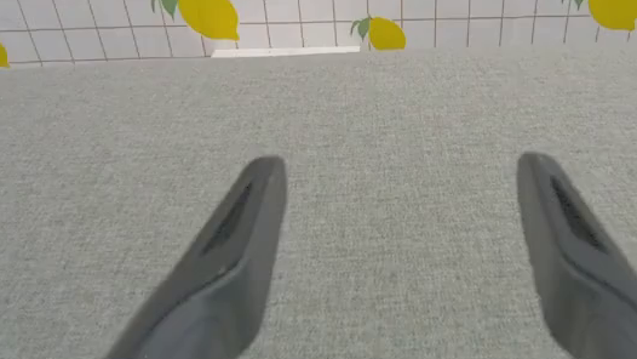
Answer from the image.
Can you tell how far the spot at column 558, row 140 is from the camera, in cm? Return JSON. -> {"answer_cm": 25.5}
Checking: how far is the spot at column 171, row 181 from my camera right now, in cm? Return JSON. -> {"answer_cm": 26.5}
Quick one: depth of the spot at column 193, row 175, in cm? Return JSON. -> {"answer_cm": 26.6}
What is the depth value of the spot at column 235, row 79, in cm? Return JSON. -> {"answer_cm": 34.5}
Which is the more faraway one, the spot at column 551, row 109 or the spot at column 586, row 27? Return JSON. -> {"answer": "spot at column 586, row 27"}
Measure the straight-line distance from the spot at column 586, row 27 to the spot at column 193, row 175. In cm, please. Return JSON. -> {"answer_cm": 76.4}
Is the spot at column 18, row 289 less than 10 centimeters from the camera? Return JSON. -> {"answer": false}
